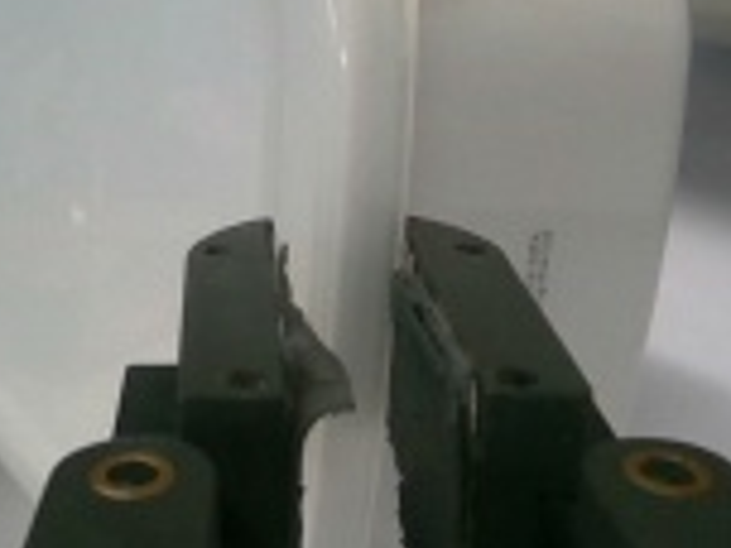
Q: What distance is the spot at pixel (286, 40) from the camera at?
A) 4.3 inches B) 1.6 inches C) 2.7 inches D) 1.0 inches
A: A)
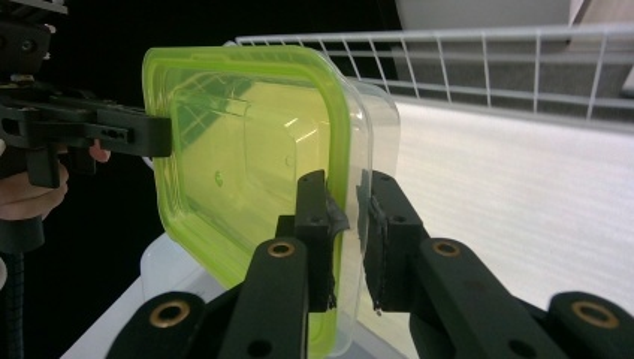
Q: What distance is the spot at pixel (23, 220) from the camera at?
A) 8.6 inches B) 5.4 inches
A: A)
